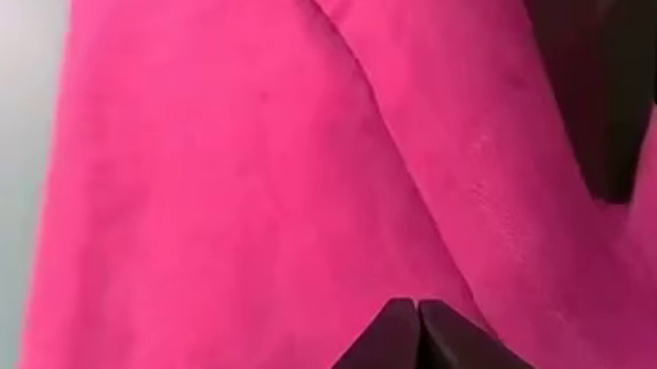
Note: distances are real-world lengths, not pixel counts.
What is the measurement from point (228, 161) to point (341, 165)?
36mm

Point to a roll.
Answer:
(542, 201)

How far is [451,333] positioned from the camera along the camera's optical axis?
0.284ft

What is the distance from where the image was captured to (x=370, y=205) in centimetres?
17.2

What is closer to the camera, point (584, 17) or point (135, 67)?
point (584, 17)

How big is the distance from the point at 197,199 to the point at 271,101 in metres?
0.041

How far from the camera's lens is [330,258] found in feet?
0.544

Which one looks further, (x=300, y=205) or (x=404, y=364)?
(x=300, y=205)

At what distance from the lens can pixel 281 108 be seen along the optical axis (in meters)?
0.199

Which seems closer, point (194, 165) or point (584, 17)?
point (584, 17)

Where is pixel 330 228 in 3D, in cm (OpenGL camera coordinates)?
(0.1, -1.2, -17.1)

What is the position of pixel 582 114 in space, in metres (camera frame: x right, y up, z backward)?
(0.047, 0.013, -0.111)

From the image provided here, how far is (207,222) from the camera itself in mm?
180

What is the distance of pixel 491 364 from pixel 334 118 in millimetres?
124

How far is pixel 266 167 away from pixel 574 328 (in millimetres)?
100

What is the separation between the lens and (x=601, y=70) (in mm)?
101

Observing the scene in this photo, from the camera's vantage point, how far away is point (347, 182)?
0.582ft

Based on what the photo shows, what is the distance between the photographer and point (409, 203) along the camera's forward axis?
168 millimetres
